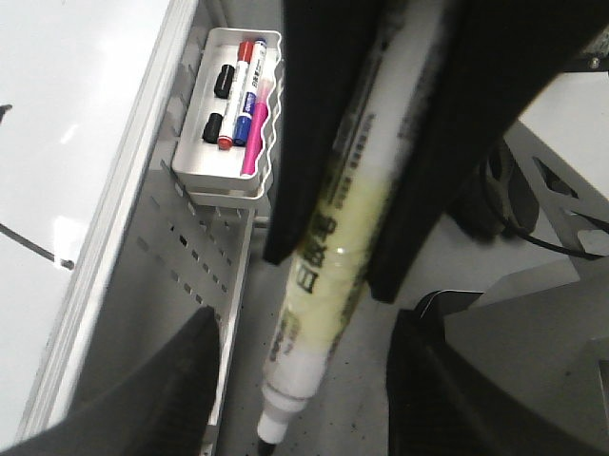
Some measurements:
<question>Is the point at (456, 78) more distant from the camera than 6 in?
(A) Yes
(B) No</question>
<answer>(B) No</answer>
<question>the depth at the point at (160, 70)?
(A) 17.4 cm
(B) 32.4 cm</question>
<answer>(B) 32.4 cm</answer>
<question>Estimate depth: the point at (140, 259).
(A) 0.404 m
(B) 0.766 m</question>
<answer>(A) 0.404 m</answer>
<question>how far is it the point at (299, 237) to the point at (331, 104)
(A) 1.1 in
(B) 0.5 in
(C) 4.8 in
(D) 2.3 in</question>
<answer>(A) 1.1 in</answer>
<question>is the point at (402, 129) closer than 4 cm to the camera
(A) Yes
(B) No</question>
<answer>(B) No</answer>
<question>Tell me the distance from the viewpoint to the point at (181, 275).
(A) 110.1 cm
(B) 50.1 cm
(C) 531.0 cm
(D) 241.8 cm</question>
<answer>(B) 50.1 cm</answer>
